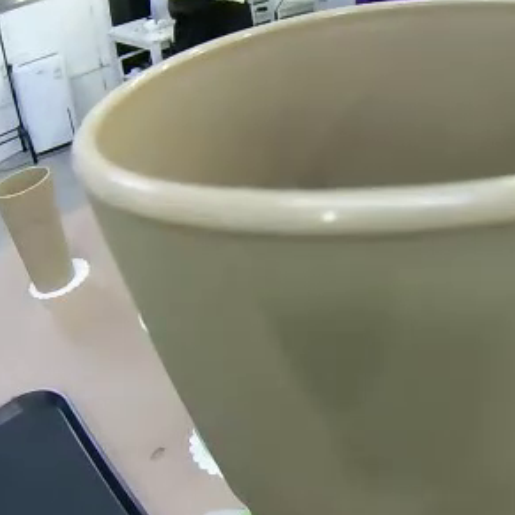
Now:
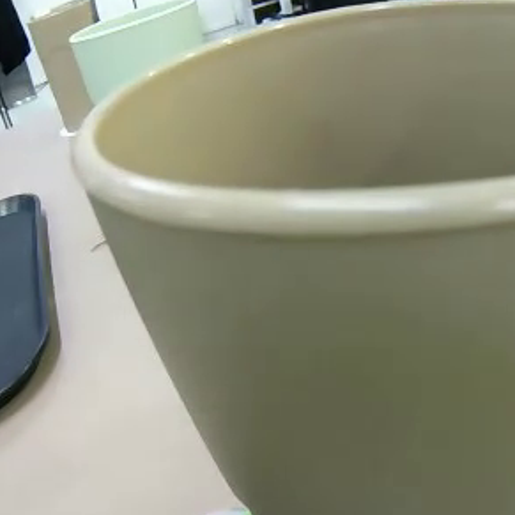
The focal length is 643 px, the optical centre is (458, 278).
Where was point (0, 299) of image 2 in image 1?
[89, 514]
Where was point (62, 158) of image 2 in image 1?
[50, 332]
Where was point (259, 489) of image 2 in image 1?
on the gripper
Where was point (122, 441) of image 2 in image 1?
out of view
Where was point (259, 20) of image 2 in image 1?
[128, 69]
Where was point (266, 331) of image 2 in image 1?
on the gripper
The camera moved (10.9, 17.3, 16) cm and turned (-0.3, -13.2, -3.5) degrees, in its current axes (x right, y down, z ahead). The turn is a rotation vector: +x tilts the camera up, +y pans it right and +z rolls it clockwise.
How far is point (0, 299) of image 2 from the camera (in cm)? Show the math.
Same point in image 1: (89, 514)
Lens distortion: too large to triangulate
Depth ≈ 37.9 cm
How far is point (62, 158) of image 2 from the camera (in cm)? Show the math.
Same point in image 1: (50, 332)
Lens distortion: too large to triangulate
Depth ≈ 62.2 cm
